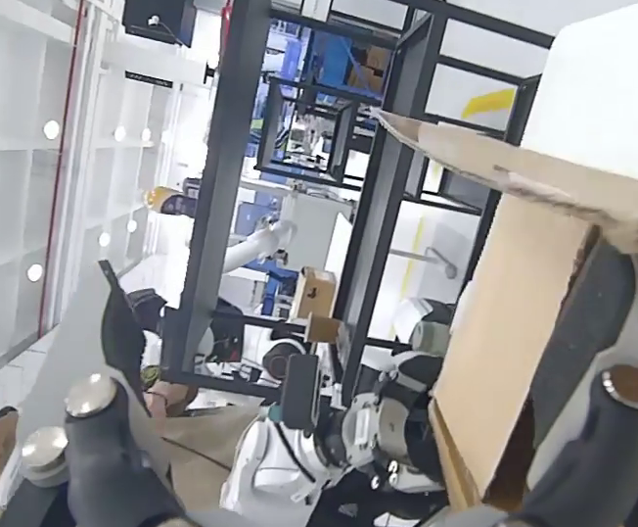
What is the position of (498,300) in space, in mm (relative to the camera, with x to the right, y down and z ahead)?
(143, 35, 375)

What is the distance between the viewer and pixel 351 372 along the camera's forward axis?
93.8cm

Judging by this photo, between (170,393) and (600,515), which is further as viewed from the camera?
(170,393)

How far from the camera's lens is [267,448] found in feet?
1.874

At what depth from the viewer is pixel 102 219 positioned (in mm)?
5637

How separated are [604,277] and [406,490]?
405 millimetres

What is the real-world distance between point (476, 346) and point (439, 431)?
8.0cm

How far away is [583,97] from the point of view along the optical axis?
53.6cm

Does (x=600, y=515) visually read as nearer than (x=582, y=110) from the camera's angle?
Yes

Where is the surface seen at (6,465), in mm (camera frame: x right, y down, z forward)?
(-545, 354, 895)

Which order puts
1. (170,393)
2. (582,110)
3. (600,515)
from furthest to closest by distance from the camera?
(170,393) > (582,110) > (600,515)

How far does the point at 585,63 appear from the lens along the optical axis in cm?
54.3

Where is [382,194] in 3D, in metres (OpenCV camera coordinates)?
(0.121, -0.127, 0.949)

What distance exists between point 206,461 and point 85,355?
91.9cm

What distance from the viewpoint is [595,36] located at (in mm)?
526

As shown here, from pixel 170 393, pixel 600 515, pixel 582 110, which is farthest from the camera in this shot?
pixel 170 393

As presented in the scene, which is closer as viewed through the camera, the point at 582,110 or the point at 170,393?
the point at 582,110

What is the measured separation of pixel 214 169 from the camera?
843 mm

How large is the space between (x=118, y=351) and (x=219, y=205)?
866 millimetres

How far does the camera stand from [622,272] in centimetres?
8.1

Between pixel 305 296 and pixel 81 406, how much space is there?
1.936 meters

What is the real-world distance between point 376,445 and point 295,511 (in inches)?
5.77

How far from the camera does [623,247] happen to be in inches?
3.31
